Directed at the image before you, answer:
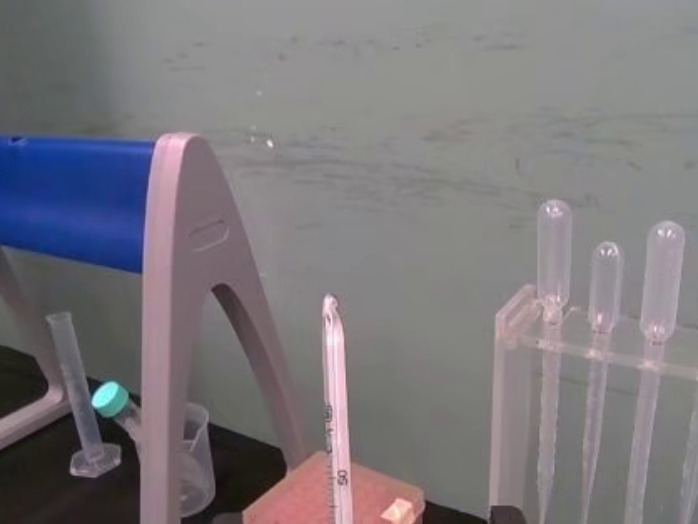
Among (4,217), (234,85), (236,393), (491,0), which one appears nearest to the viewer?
(4,217)

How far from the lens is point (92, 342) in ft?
3.66

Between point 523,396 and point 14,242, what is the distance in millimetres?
321

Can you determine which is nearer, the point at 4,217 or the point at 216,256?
the point at 216,256

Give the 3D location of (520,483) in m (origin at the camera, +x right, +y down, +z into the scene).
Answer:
(0.097, 0.126, 0.369)

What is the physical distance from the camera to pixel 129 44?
0.86 meters

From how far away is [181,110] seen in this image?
33.34 inches

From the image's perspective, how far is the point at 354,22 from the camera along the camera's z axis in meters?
0.67

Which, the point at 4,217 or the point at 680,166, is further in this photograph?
the point at 680,166

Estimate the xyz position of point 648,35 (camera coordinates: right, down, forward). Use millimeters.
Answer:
(235, -178, 533)

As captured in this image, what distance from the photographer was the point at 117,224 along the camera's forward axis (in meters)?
0.35

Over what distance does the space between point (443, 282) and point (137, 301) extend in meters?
0.53

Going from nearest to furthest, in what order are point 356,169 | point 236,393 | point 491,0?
point 491,0, point 356,169, point 236,393

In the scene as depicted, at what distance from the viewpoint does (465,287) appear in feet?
2.28

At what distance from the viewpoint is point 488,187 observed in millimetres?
648

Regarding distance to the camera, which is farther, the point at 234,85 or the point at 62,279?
the point at 62,279

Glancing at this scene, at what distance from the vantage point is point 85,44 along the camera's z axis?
908 millimetres

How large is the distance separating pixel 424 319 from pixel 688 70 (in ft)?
1.15

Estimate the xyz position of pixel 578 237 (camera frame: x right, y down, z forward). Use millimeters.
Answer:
(211, -22, 613)

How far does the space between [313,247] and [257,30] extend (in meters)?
0.25

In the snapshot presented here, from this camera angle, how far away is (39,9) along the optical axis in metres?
0.94

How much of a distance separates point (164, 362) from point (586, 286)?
0.43 meters

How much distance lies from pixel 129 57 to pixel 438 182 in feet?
1.52
